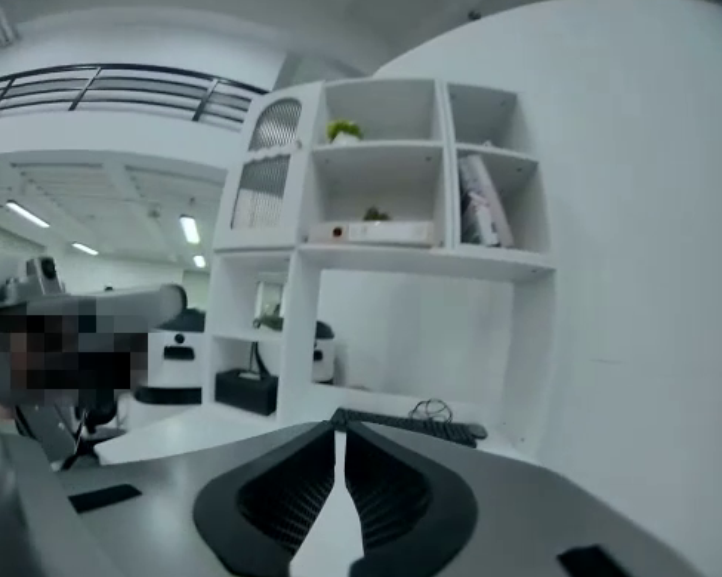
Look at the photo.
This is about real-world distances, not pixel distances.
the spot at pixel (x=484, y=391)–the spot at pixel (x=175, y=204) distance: 144 inches
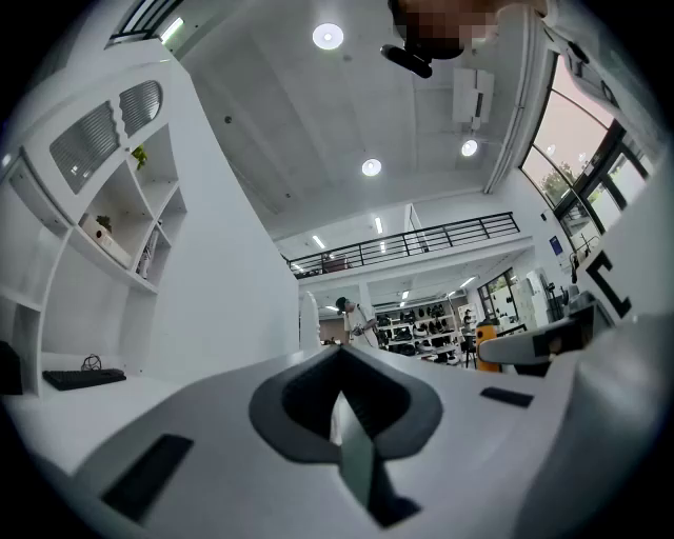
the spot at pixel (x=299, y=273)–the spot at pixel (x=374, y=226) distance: 139 inches
